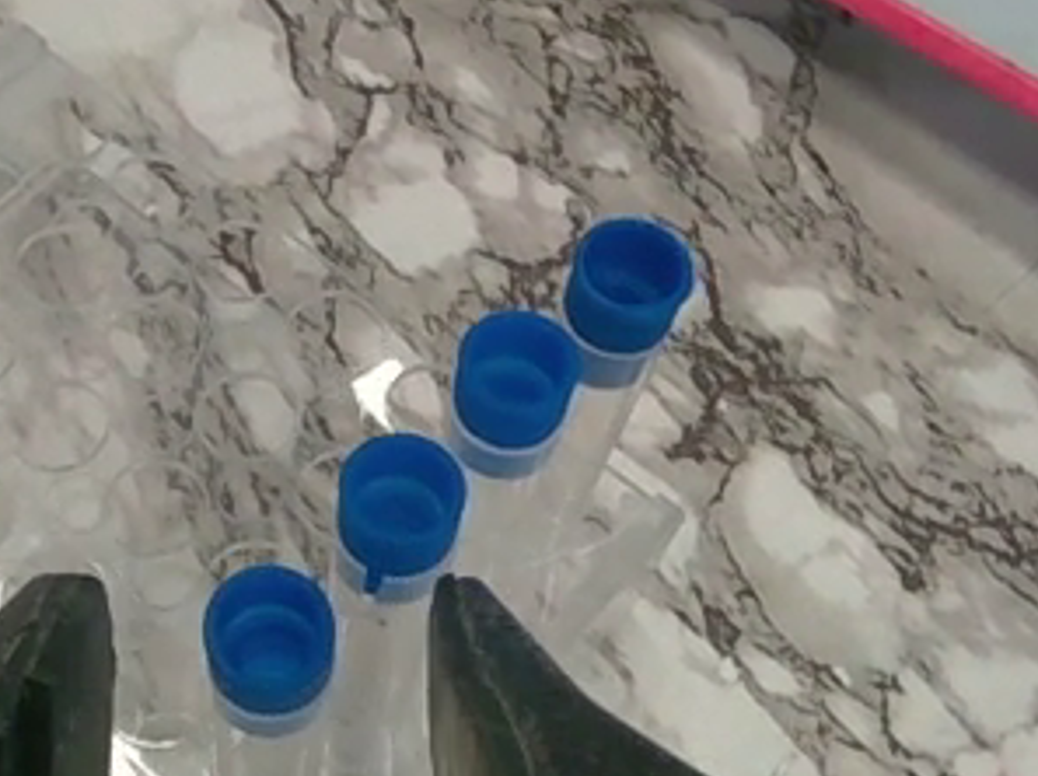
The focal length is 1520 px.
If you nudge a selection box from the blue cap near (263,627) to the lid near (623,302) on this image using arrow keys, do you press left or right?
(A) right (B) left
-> (A)
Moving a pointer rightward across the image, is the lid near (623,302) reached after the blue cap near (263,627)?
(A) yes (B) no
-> (A)
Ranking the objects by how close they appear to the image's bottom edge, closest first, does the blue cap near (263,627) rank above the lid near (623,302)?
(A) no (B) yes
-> (B)
